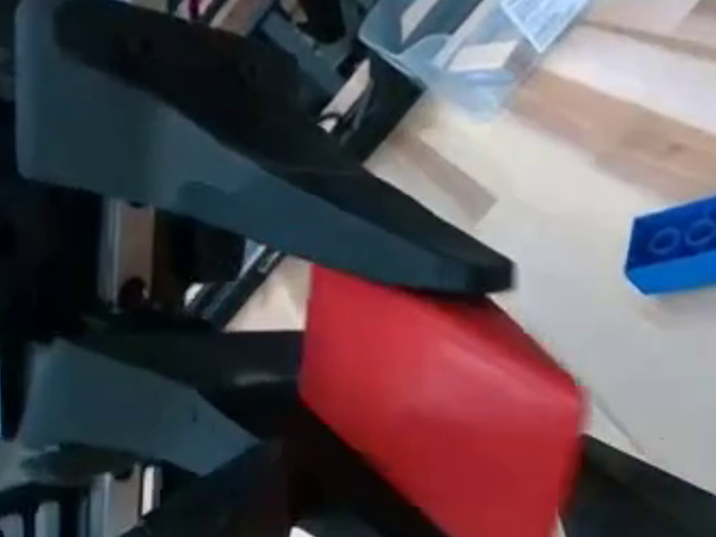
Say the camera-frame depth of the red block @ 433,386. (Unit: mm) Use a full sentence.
From where the picture was taken, the red block @ 433,386 is about 97 mm away.
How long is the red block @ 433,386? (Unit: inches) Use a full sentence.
The true length of the red block @ 433,386, not its pixel size, is 2.0 in.
